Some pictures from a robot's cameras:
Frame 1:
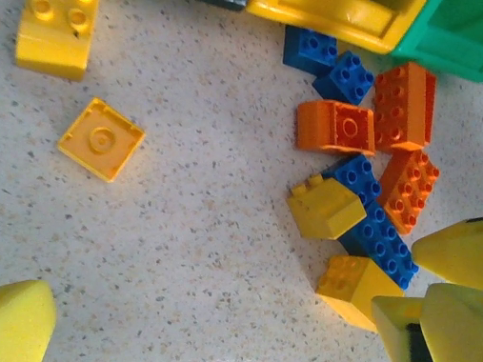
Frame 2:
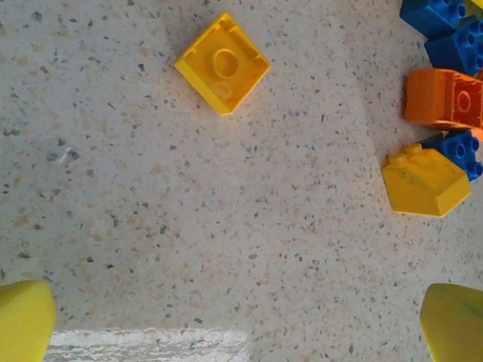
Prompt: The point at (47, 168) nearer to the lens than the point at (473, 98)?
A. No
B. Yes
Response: B

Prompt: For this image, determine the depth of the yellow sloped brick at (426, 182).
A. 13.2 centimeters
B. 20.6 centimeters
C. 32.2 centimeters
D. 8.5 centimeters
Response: B

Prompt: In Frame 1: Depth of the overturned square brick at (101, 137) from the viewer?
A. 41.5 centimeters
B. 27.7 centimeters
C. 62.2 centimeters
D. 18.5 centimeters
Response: D

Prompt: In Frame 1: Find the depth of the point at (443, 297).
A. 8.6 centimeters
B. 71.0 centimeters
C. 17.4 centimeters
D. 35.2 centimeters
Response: A

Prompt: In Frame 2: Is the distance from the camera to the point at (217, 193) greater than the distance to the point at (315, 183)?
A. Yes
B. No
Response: B

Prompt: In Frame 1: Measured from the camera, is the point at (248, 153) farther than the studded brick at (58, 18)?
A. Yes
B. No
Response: A

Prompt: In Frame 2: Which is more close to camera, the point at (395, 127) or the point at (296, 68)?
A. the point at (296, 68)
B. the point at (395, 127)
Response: A

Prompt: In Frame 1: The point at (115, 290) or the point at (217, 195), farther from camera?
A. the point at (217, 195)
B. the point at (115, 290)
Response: A

